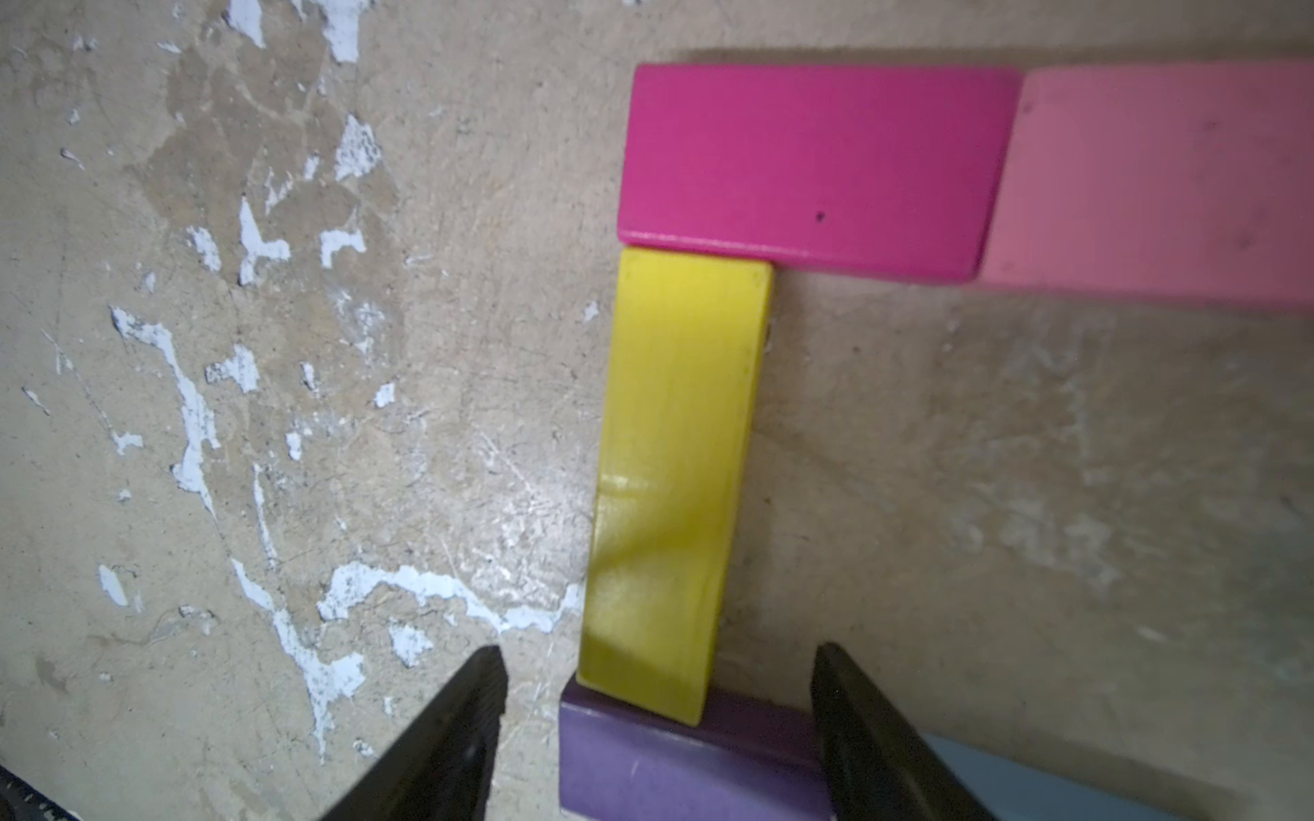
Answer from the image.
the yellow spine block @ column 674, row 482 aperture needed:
2.9 cm
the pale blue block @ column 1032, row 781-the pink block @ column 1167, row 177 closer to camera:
the pink block
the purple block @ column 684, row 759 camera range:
9.9 cm
